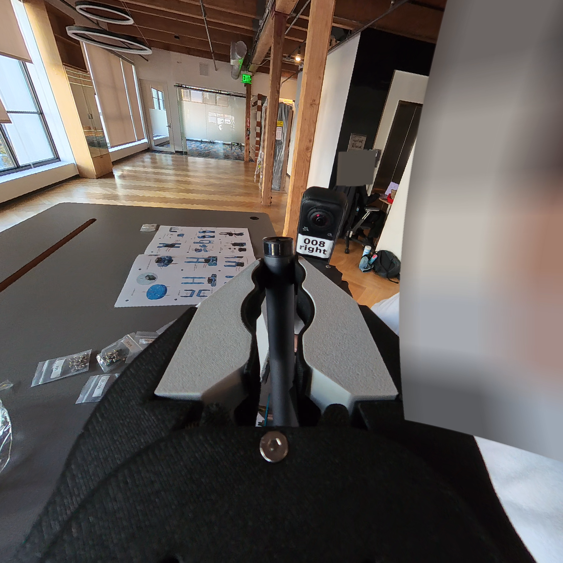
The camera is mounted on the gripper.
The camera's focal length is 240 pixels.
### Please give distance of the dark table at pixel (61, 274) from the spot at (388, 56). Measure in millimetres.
Roughly 5844 millimetres

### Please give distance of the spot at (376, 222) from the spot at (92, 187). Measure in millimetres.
Roughly 5289 millimetres

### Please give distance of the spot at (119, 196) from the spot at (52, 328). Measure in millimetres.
Roughly 4949 millimetres

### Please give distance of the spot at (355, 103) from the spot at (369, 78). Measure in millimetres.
Roughly 419 millimetres

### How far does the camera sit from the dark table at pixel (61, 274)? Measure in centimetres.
Roughly 51.1 centimetres

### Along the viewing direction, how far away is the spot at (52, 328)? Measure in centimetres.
Roughly 39.0 centimetres

